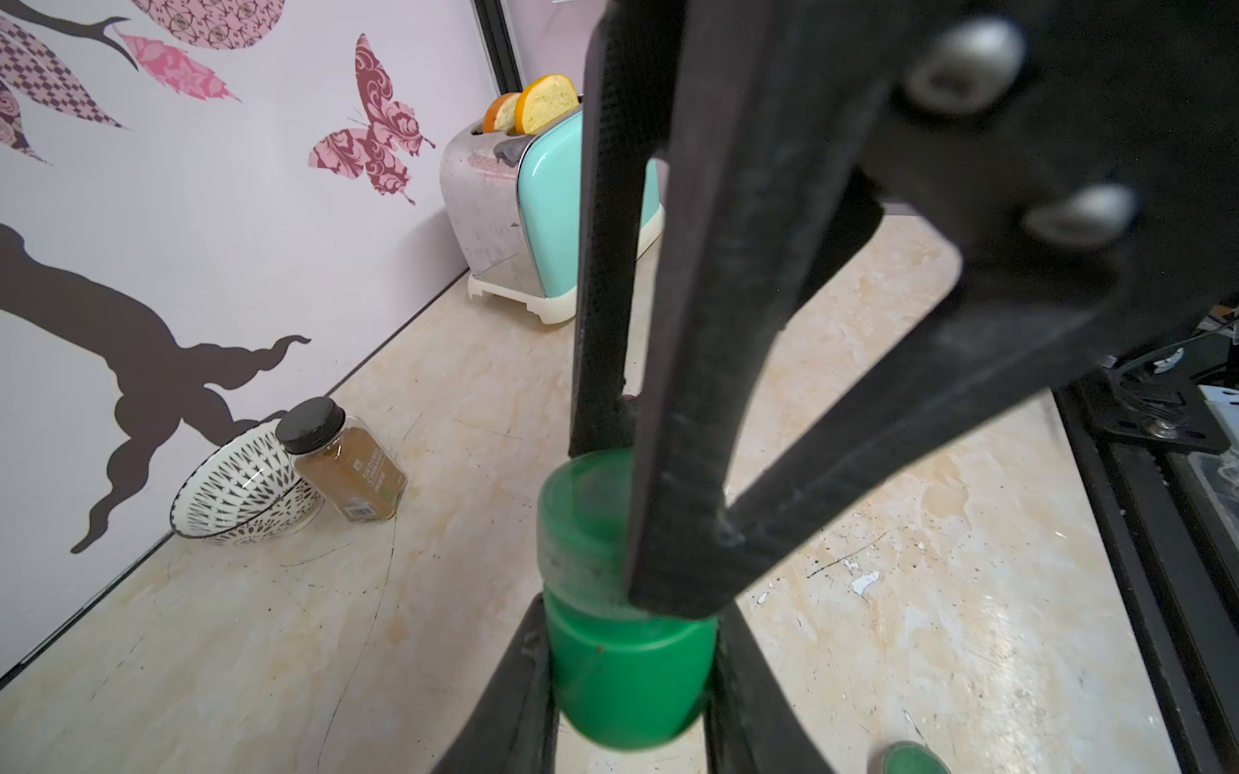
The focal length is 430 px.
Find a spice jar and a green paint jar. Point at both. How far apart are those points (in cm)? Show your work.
Spice jar: pixel (342, 460), depth ≈ 32.8 cm
Green paint jar: pixel (630, 659), depth ≈ 6.9 cm
Offset across the image ≈ 21.6 cm
Depth offset = 32.8 - 6.9 = 25.9 cm
Total distance = √(offset across the image² + depth offset²) = √(21.6² + 25.9²) = 33.7 cm
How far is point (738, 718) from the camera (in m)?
0.067
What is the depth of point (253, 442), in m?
0.398
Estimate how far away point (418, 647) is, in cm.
29.7
